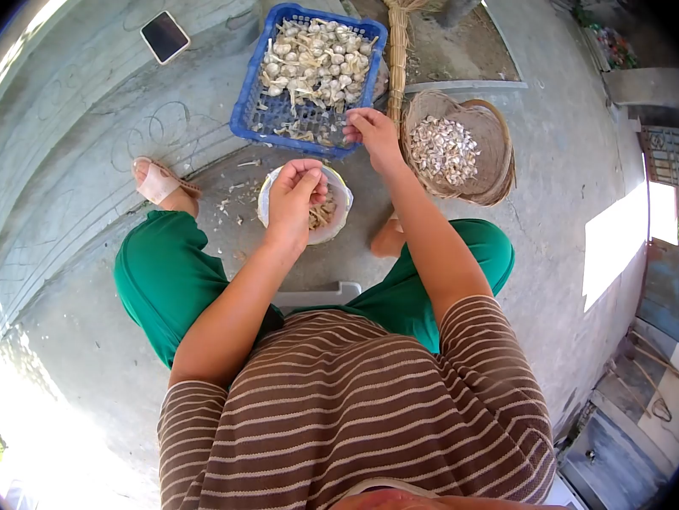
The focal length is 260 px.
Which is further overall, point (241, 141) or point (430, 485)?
point (241, 141)

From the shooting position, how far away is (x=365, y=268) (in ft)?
2.85

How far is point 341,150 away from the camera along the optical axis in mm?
501

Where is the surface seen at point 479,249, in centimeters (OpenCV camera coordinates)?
(23.0, -1.1, 38.7)

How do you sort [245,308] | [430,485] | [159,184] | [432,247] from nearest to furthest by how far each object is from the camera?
1. [430,485]
2. [245,308]
3. [432,247]
4. [159,184]

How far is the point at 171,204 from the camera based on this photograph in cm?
55.6

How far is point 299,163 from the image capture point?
13.32 inches

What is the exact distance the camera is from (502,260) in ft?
1.26

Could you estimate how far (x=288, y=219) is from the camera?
30.4 centimetres

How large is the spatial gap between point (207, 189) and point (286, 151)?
10.75 inches

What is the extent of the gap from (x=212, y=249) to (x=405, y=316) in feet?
2.06

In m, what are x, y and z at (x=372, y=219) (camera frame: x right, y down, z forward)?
(0.106, -0.117, 0.844)

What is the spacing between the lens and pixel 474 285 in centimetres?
33.0

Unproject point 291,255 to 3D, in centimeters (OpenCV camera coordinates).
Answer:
(-5.9, 0.1, 32.1)

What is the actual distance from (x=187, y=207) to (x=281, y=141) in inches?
11.85

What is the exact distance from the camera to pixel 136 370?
0.84 metres

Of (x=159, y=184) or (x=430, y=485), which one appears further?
(x=159, y=184)

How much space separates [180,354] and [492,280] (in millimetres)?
475

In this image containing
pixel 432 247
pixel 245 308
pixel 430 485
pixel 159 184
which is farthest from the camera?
pixel 159 184

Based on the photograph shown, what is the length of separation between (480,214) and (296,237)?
88.0 cm

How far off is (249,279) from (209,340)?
9.1cm

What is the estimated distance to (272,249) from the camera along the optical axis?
0.30m

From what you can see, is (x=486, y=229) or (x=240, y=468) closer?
(x=240, y=468)
